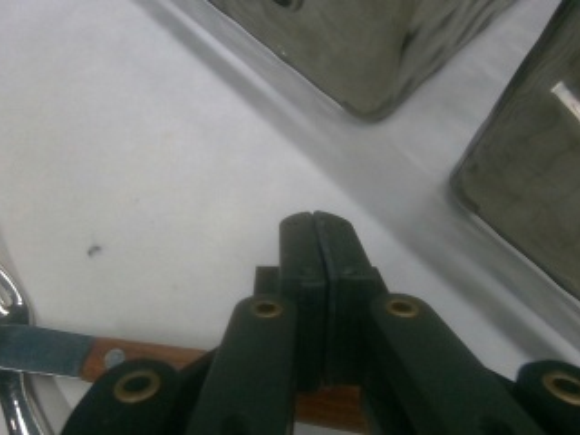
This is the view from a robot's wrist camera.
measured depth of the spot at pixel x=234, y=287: 12.9 cm
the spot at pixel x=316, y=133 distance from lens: 14.7 cm
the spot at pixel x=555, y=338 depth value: 11.7 cm
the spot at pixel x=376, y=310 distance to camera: 7.0 cm
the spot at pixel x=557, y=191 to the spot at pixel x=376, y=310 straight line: 5.9 cm
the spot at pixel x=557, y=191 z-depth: 9.5 cm
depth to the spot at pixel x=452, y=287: 12.4 cm
